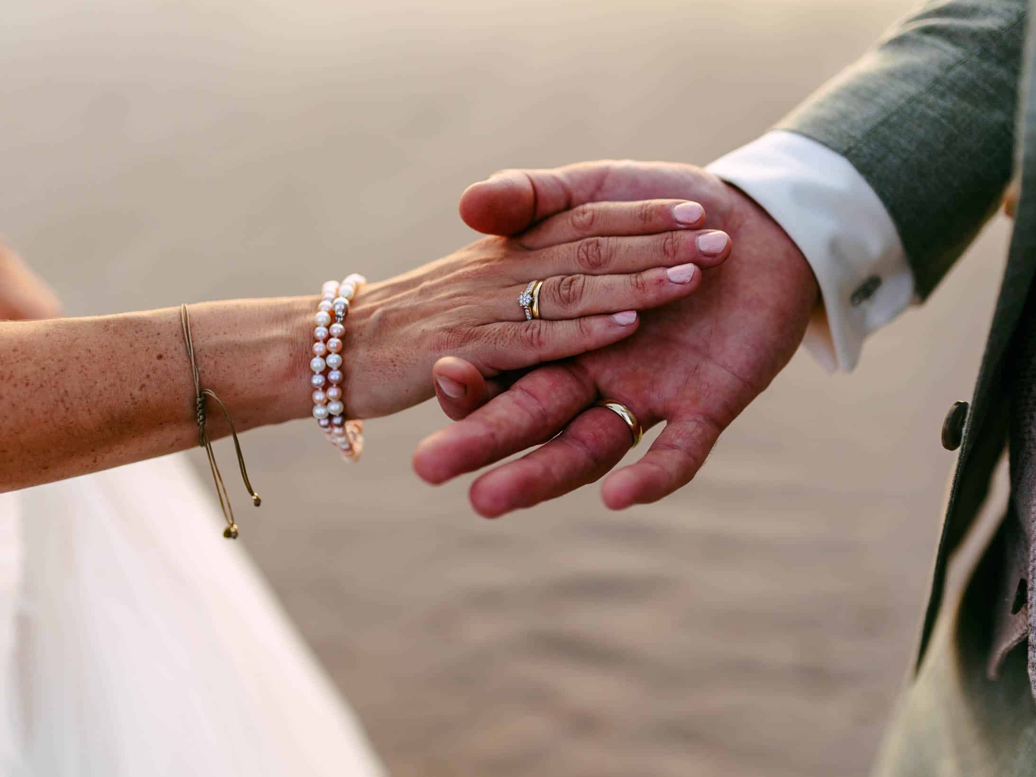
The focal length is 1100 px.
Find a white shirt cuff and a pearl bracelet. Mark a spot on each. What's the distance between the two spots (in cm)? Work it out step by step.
White shirt cuff: pixel (828, 237), depth ≈ 46.0 cm
Pearl bracelet: pixel (333, 367), depth ≈ 45.1 cm
Gap in the image plane ≈ 21.3 cm
Depth gap = 46.0 − 45.1 = 0.9 cm
Straight-line distance = √(gap in the image plane² + depth gap²) = √(21.3² + 0.9²) = 21.3 cm
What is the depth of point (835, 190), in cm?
45.5
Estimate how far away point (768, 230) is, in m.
0.472
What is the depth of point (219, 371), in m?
0.443
